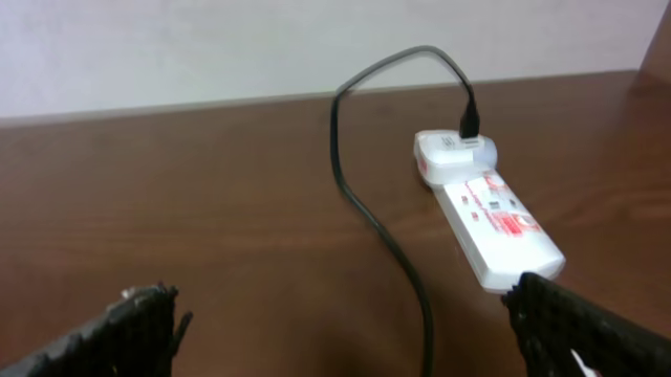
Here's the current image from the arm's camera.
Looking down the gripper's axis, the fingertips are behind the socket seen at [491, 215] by 0.178 meters.
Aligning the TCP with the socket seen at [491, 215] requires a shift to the right.
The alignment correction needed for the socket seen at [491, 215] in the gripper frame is 0.132 meters to the right and 0.068 meters down.
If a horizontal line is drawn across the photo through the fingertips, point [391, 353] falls below it.
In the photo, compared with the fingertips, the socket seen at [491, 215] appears higher.
